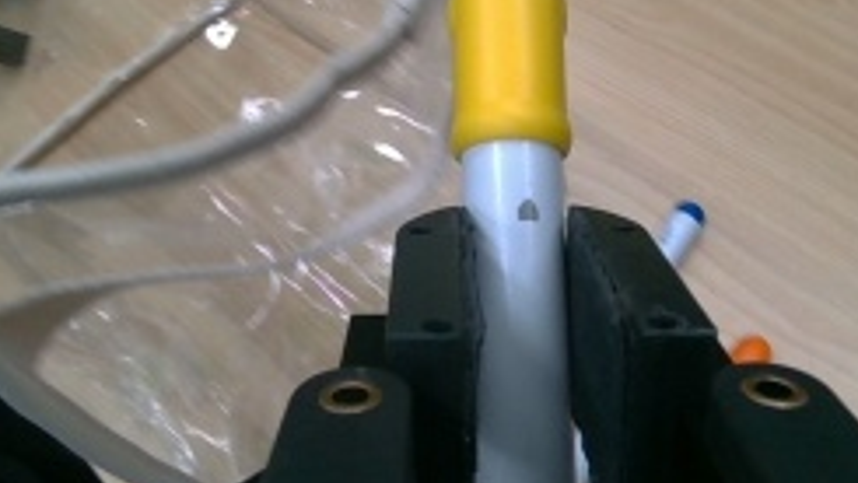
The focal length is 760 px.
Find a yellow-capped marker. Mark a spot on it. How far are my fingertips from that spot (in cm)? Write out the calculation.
Where the fingertips would meet: pixel (510, 260), depth ≈ 11.2 cm
Yellow-capped marker: pixel (513, 8), depth ≈ 11.8 cm
Forward = object depth - fingertip depth = 11.8 - 11.2 = 0.6 cm
Right of the fingertips ≈ 0.1 cm
Down from the fingertips ≈ -3.9 cm
Total distance = sqrt(forward^2 + right^2 + down^2) = sqrt(0.6^2 + 0.1^2 + (-3.9)^2) = 3.9 cm
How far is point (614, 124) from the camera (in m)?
0.380
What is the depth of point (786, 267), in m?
0.330
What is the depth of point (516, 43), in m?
0.115
